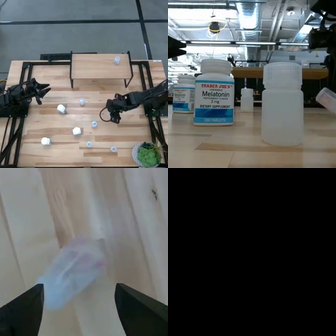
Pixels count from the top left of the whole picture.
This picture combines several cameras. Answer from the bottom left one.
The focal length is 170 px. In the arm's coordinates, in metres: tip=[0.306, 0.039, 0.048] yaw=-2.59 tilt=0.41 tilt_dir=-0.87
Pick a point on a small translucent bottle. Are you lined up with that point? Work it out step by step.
Small translucent bottle: at (73, 272)
Where the gripper would land: (78, 285)
Error right in the picture ≈ -0.005 m
Error up in the picture ≈ 0.013 m
Picture right, in the arm's axes = (cos(yaw), sin(yaw)) = (cos(-2.59), sin(-2.59)) = (-0.852, -0.524)
Picture up, in the arm's axes = (-sin(yaw), cos(yaw)) = (0.524, -0.852)
Move = error right · picture right + error up · picture up = -0.005 · (-0.852, -0.524) + 0.013 · (0.524, -0.852) = (0.011, -0.008) m
Goal = tip + move = (0.306, 0.039) + (0.011, -0.008) = (0.317, 0.031) m
Length of the move = √(0.011² + (-0.008)²) = 0.014 m
Lined up (within 0.02 m)? 0.014 < 0.02, so yes
